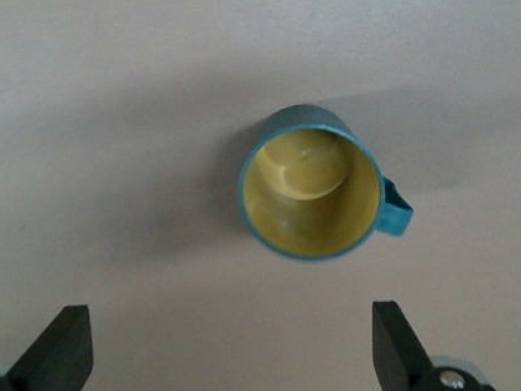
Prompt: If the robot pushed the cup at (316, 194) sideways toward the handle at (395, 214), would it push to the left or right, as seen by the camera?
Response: right

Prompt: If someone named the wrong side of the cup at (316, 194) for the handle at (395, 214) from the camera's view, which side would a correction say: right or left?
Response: right

